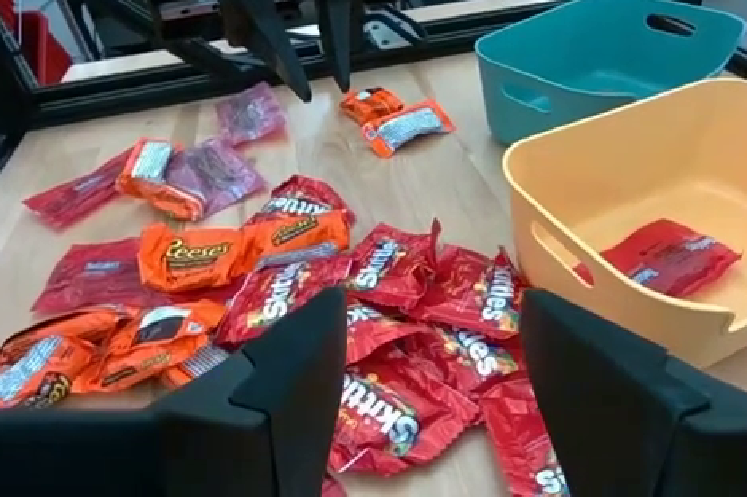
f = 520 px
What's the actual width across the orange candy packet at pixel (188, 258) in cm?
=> approx. 6.0 centimetres
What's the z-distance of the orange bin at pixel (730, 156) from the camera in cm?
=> approx. 35.8 centimetres
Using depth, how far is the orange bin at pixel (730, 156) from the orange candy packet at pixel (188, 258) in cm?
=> approx. 37.7 centimetres
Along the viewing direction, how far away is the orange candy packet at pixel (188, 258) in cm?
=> approx. 34.2 centimetres
